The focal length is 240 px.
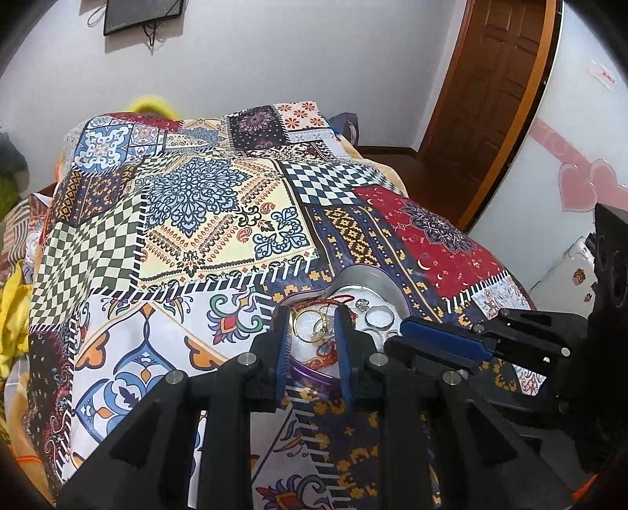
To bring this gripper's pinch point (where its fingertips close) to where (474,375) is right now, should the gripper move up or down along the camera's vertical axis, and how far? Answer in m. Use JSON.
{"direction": "down", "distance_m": 0.024}

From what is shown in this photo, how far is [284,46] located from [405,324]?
1.422m

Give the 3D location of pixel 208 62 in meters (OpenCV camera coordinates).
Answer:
(-0.535, -0.960, 0.839)

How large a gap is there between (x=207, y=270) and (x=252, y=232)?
58 millimetres

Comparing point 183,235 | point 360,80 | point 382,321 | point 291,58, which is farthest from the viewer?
point 360,80

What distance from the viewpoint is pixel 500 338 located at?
101 millimetres

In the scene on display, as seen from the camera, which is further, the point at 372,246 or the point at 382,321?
the point at 372,246

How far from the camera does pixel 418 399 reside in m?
0.061

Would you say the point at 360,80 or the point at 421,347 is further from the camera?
the point at 360,80

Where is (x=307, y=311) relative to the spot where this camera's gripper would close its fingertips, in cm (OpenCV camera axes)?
(-0.5, 0.7, 4.0)

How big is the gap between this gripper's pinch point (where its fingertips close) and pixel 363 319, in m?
0.054

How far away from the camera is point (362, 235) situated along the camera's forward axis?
245 millimetres

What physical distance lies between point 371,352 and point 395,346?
0.141ft

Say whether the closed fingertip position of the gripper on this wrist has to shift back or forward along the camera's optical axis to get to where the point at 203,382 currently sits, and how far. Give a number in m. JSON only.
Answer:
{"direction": "back", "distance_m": 0.065}

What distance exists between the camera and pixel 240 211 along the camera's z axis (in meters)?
0.235

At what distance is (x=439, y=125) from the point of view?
160.7cm

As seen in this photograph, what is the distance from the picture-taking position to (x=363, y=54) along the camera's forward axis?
112.2 centimetres

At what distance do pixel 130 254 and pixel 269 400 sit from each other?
0.700 ft

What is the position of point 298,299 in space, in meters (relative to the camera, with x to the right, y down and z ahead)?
(-0.012, 0.033, 0.169)

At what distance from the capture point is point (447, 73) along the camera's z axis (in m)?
1.323

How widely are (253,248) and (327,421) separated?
15.9cm

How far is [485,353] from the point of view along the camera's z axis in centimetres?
9.8

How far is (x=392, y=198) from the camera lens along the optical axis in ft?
1.045

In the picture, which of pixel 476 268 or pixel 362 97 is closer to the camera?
pixel 476 268

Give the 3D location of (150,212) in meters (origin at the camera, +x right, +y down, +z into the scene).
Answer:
(-0.178, -0.043, 0.215)

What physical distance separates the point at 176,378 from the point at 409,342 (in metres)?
0.109

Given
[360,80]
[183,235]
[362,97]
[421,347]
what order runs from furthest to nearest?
[362,97], [360,80], [183,235], [421,347]
